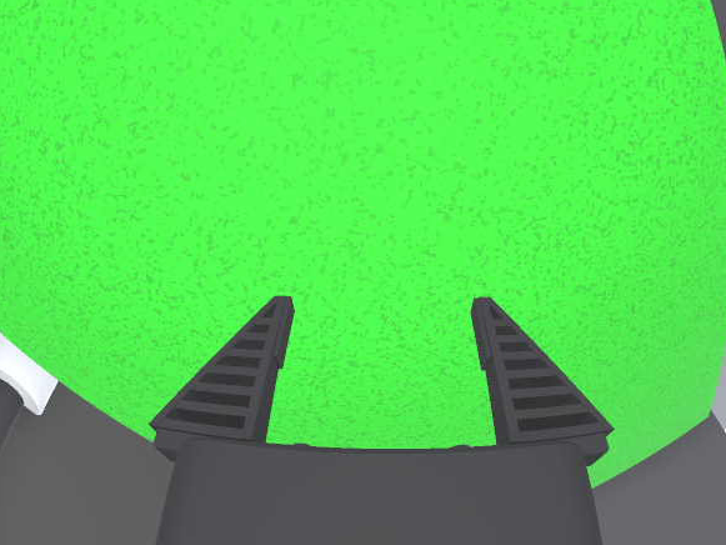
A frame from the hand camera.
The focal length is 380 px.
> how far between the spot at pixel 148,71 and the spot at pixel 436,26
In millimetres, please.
About 142 millimetres apart.
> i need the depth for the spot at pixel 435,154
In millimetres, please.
The camera is 190 millimetres from the spot at pixel 435,154.
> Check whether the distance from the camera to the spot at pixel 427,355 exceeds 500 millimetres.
no
